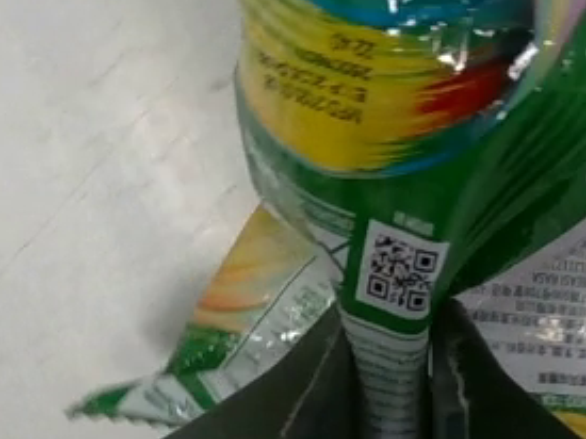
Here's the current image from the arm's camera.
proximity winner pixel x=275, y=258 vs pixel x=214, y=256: Pixel x=275, y=258.
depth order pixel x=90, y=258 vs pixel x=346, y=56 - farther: Pixel x=90, y=258.
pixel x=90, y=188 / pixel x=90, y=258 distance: 15 millimeters.
